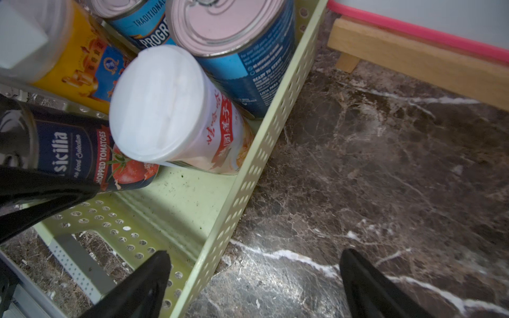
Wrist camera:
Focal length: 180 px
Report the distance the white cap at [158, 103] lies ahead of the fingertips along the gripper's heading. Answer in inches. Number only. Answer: 1.5
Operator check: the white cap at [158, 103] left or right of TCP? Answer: left
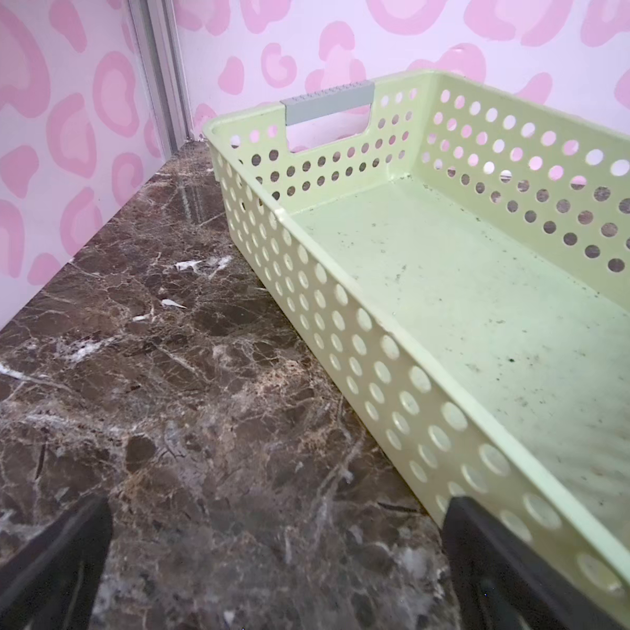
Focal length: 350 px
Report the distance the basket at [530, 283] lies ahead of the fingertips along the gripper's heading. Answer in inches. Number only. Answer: 6.7
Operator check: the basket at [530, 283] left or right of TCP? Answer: right
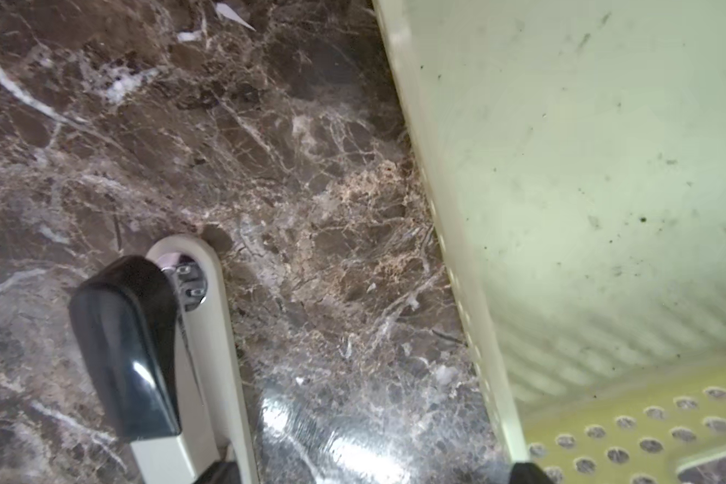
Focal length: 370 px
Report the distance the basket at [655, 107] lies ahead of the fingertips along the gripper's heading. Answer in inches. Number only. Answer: 4.9
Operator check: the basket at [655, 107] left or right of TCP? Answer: right
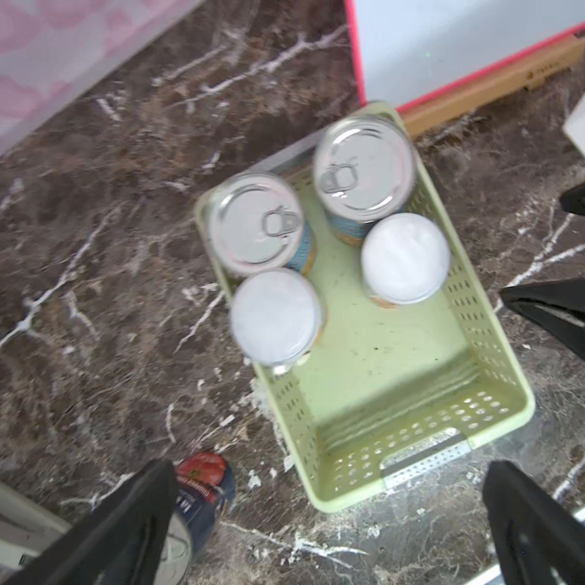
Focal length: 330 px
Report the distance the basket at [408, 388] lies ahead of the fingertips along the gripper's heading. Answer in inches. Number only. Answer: 8.5
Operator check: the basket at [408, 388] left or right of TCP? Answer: right
